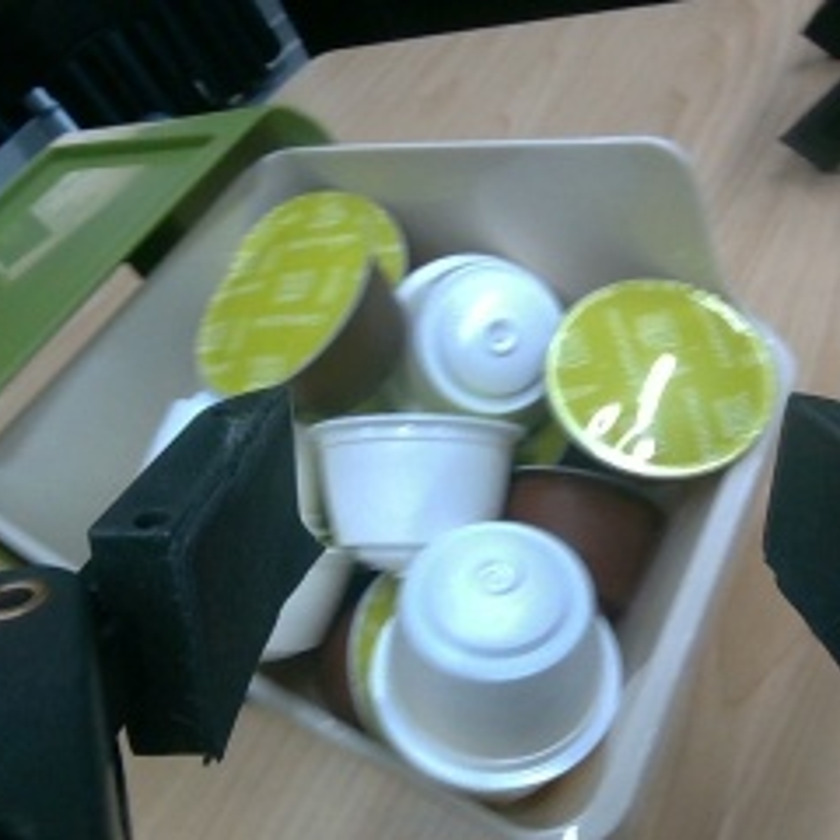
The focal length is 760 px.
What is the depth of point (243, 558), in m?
0.083
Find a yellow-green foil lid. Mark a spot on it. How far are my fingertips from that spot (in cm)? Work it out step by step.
Where the fingertips would meet: pixel (530, 471), depth ≈ 11.4 cm
Yellow-green foil lid: pixel (663, 386), depth ≈ 17.5 cm
Ahead = object depth − fingertip depth = 17.5 − 11.4 = 6.1 cm
Right of the fingertips ≈ 3.6 cm
Down from the fingertips ≈ -1.5 cm
Straight-line distance = √(ahead² + right² + down²) = √(6.1² + 3.6² + (-1.5)²) = 7.2 cm
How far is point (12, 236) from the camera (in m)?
0.250
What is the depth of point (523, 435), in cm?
18.6
